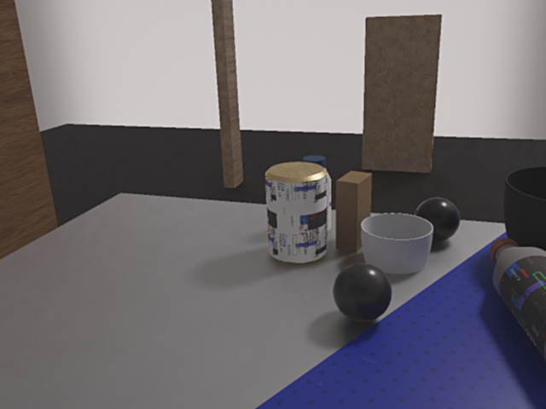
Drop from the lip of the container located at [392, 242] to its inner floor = 4 centimetres
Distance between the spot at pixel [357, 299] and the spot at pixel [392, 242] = 12 centimetres
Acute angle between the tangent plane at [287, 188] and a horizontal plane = 90 deg
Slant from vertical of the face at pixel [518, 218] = 5 deg
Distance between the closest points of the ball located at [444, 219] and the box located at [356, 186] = 6 centimetres
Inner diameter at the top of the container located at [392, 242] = 8 centimetres
